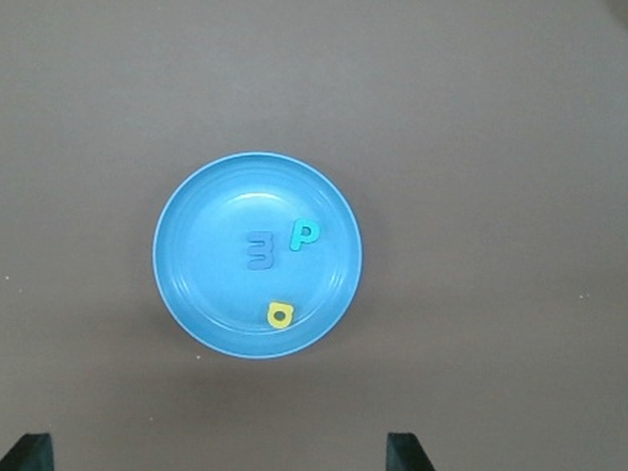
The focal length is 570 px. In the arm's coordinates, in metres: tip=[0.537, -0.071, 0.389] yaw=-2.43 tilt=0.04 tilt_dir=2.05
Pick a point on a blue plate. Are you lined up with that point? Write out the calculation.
Blue plate: pixel (258, 249)
Where the gripper would land: (250, 248)
Gap right in the image ≈ 0.007 m
Gap up in the image ≈ -0.001 m
Image right, in the arm's axes = (cos(yaw), sin(yaw)) = (cos(-2.43), sin(-2.43)) = (-0.757, -0.653)
Image up, in the arm's axes = (-sin(yaw), cos(yaw)) = (0.653, -0.757)
Move = gap right * image right + gap up * image up = 0.007 * (-0.757, -0.653) + (-0.001) * (0.653, -0.757) = (-0.006, -0.004) m
New position = tip + move = (0.537, -0.071) + (-0.006, -0.004) = (0.531, -0.075) m
Length of the move = sqrt((-0.006)^2 + (-0.004)^2) = 0.007 m
Lined up (within 0.02 m)? 0.007 < 0.02, so yes
